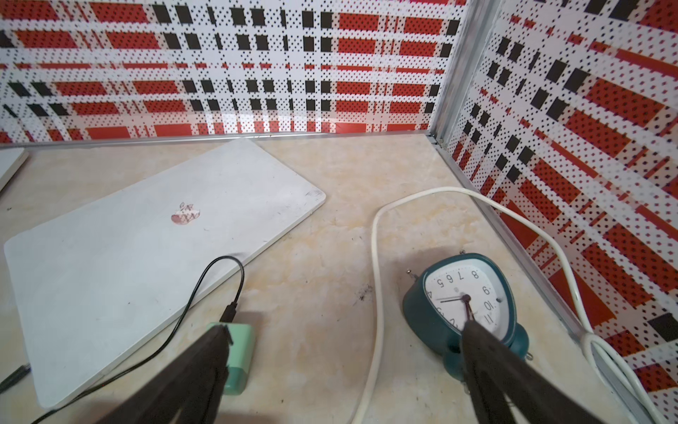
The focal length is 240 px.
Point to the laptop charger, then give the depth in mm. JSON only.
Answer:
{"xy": [243, 356], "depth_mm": 197}

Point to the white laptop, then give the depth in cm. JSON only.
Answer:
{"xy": [128, 257], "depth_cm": 25.9}

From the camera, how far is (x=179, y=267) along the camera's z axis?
25.4 cm

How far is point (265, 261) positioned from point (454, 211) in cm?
27.9

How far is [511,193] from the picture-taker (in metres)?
0.393

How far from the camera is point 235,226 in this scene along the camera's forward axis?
0.295m

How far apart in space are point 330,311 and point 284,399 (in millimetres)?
79

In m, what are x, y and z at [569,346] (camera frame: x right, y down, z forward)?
(0.231, 0.130, 0.240)

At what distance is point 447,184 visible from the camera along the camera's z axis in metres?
0.401

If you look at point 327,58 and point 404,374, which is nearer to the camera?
point 404,374

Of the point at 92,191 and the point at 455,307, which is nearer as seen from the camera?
the point at 455,307

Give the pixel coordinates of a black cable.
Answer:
[197,287]

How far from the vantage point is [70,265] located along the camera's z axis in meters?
0.248

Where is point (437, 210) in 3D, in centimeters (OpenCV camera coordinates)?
(14.6, 0.2, 35.9)

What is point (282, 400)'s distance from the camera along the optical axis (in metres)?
0.198

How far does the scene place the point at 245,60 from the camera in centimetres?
41.3

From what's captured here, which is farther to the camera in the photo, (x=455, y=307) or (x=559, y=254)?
(x=559, y=254)

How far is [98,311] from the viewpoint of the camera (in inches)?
8.65

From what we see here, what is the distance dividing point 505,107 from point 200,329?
0.512 metres

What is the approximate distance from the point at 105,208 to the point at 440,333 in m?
0.412
